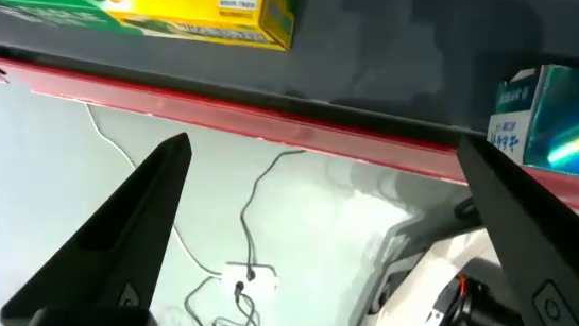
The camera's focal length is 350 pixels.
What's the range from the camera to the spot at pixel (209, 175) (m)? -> Depth: 1.240 m.
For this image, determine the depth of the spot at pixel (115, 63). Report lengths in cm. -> It's about 22.6 cm away.
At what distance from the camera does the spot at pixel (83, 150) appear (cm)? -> It's about 130.3 cm away.
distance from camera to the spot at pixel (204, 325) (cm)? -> Around 139.8 cm.
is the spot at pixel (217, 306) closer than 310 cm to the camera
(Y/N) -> Y.
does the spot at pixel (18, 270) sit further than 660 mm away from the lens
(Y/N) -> Y.
